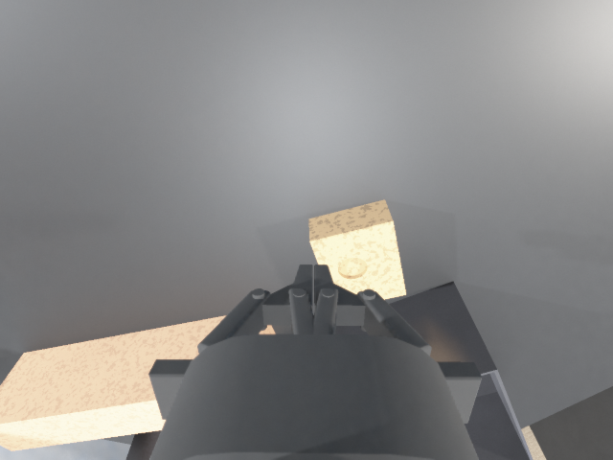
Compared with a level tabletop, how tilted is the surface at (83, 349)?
90°.
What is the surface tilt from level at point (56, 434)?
0°.
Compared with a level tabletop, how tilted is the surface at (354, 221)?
90°.
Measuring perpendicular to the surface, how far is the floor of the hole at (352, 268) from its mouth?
0.3 cm.
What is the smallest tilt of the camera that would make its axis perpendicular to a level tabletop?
37°.
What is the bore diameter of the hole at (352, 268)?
1.9 cm.
